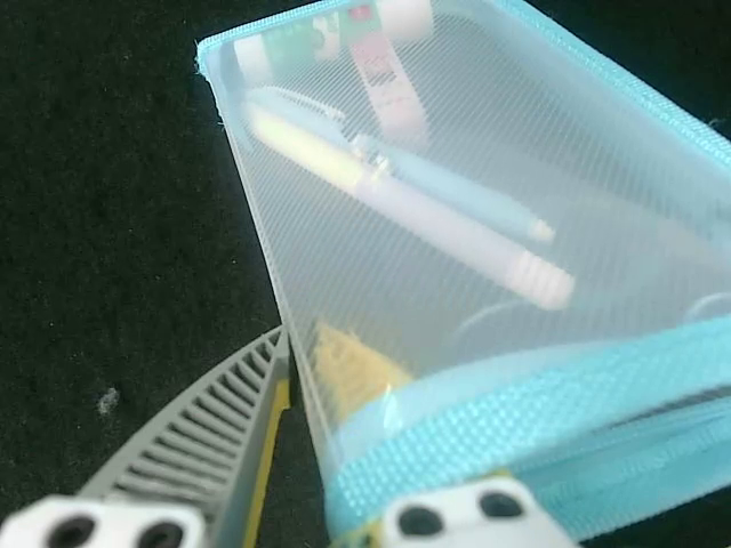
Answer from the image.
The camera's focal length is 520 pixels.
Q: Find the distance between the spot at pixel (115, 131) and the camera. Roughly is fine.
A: 12 inches
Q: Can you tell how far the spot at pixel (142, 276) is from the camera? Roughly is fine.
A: 12 inches
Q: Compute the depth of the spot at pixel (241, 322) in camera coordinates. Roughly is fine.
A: 12 inches
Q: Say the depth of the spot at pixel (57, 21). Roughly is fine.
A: 13 inches
